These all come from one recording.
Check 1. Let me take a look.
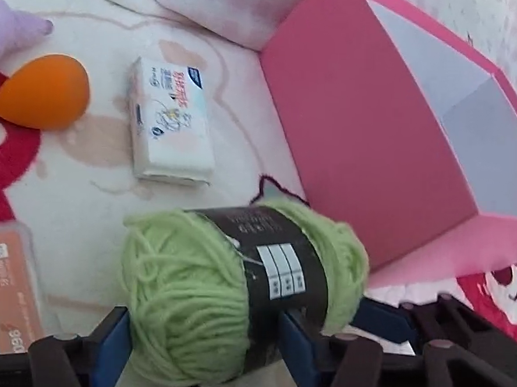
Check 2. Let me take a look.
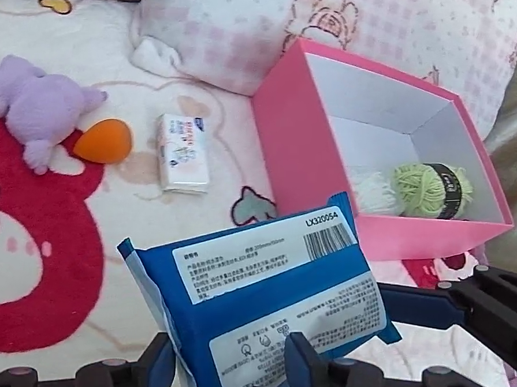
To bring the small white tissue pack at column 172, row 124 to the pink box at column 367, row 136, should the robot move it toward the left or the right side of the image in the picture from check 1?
right
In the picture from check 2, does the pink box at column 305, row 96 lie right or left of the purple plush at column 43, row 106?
right
